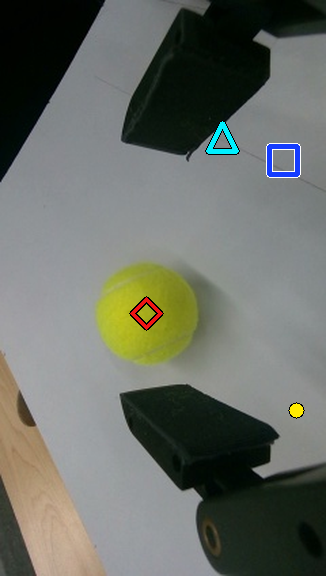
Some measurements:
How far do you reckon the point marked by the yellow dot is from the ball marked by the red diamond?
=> Roughly 10.5 cm in a straight line.
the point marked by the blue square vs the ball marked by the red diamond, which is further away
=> The point marked by the blue square sits farther back.
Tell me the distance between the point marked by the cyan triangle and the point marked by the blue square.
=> I'd say 5.6 cm.
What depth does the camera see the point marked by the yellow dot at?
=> Roughly 17.1 cm from the viewpoint.
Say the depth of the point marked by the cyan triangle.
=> Close to 23.4 cm.
